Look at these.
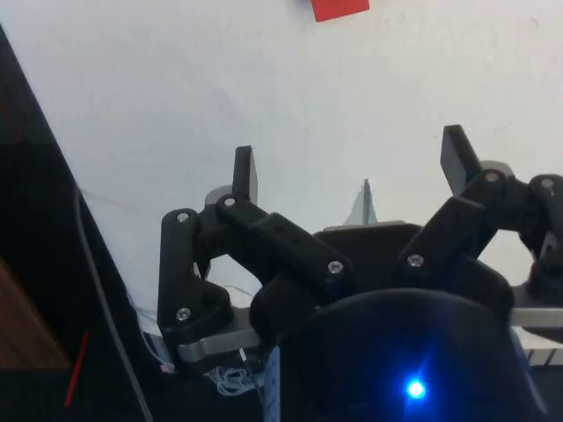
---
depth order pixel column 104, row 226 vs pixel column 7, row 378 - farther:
pixel column 7, row 378
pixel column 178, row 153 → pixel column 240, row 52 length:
162 mm
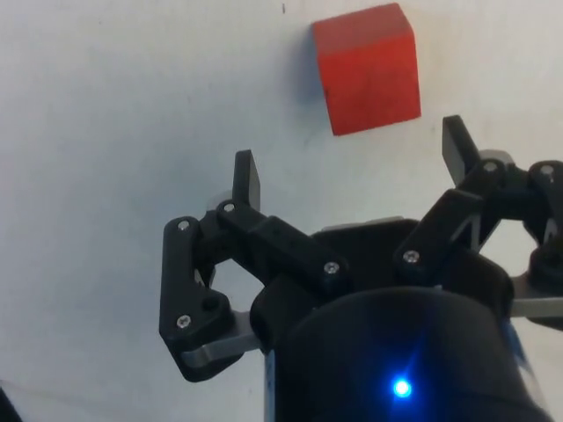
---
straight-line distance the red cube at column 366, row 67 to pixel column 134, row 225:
217 mm
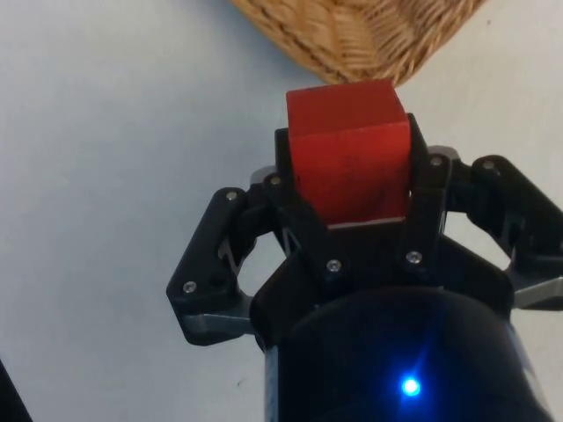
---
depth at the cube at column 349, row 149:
182 mm
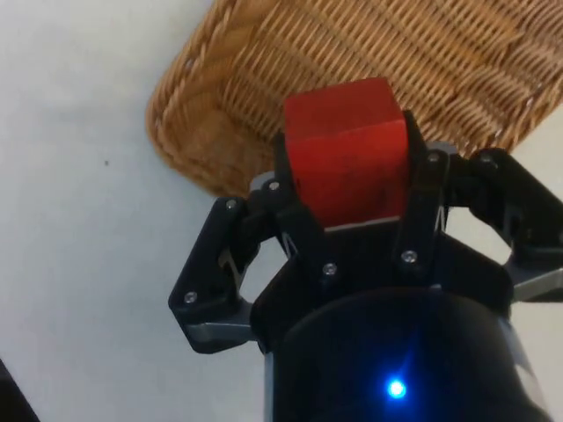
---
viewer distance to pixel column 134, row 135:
388 mm
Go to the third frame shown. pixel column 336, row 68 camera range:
320 mm
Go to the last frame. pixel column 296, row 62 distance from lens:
345 mm
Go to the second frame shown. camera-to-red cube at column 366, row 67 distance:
278 mm
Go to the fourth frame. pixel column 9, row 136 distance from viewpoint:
391 mm
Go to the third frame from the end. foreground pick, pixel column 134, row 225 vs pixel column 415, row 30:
pixel column 415, row 30
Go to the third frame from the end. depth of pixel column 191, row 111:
347 mm
